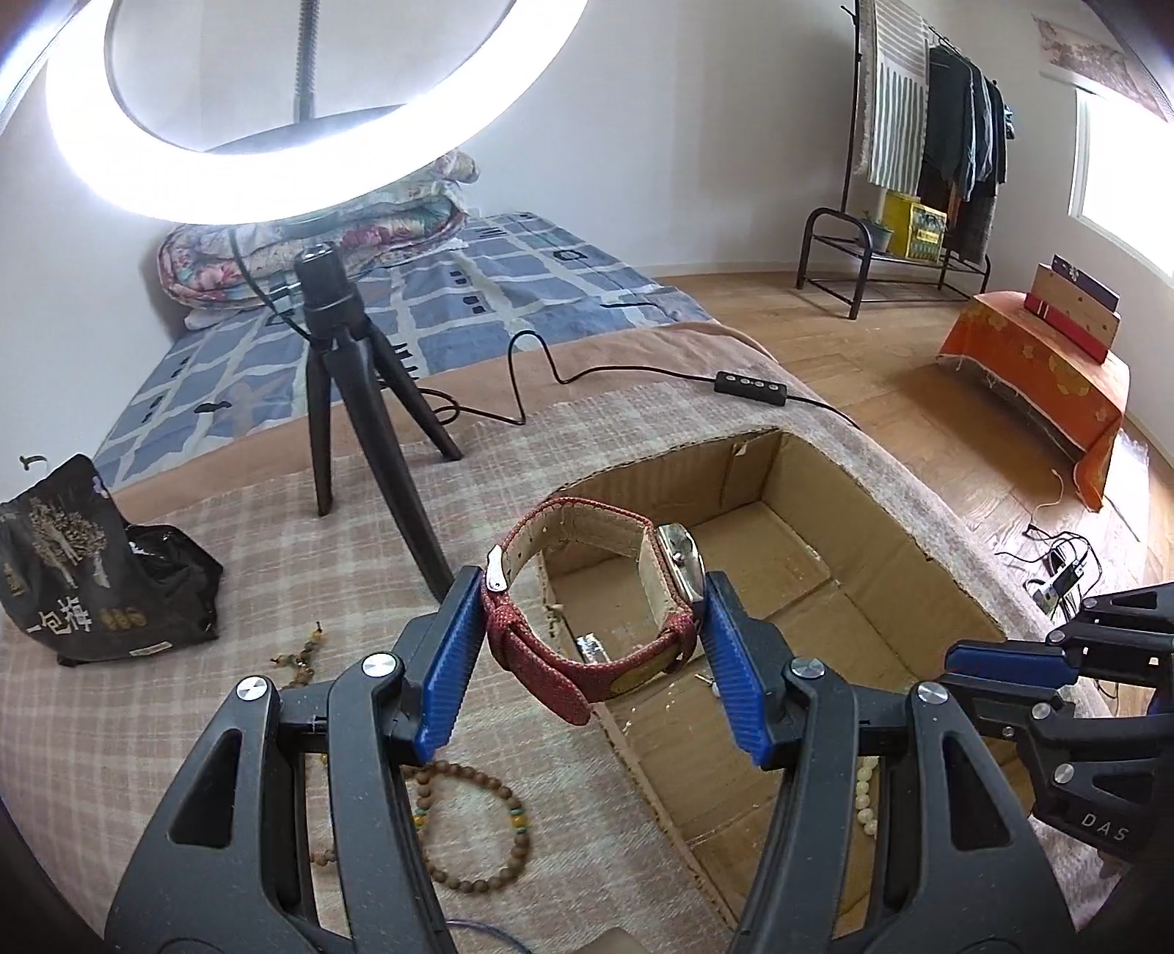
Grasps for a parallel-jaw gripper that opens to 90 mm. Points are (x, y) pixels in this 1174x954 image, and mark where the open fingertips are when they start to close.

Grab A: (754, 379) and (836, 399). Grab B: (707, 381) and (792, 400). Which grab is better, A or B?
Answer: B

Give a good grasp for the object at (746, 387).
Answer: [[705, 380], [794, 401]]

